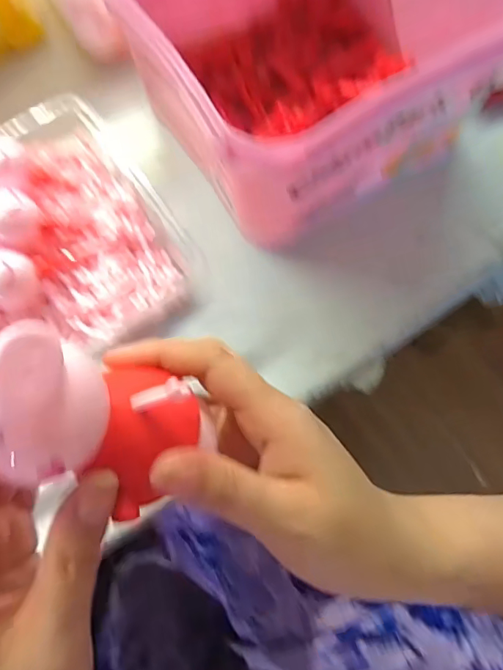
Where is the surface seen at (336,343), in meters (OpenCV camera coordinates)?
(0.051, 0.004, 0.313)

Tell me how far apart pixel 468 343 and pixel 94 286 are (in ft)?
2.843

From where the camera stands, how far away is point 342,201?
1.078 feet

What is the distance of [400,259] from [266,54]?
0.184m

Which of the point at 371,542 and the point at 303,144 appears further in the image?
the point at 303,144

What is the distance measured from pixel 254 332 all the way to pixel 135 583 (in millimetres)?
383

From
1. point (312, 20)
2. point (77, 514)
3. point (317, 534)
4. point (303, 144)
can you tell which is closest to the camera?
point (77, 514)

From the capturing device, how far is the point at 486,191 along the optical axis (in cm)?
34.8

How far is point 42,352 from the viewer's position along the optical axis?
0.455ft

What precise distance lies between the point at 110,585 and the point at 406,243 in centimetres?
49.2

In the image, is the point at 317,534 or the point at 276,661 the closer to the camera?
the point at 317,534

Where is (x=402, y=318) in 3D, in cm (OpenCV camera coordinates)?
(9.3, -1.2, 32.4)

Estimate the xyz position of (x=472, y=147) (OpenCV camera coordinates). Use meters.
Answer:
(0.153, -0.132, 0.356)

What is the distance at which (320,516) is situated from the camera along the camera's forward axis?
19.7 cm

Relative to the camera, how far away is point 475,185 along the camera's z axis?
13.77 inches

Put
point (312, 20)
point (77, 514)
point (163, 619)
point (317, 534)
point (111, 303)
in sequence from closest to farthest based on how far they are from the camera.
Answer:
point (77, 514) → point (317, 534) → point (111, 303) → point (312, 20) → point (163, 619)

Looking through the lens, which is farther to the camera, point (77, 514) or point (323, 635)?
point (323, 635)

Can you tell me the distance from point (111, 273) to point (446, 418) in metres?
0.886

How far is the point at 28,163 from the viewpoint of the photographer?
300 millimetres

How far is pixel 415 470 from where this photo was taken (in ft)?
3.467

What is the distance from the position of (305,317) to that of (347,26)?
233 mm

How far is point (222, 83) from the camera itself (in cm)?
35.3

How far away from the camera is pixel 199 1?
1.111ft
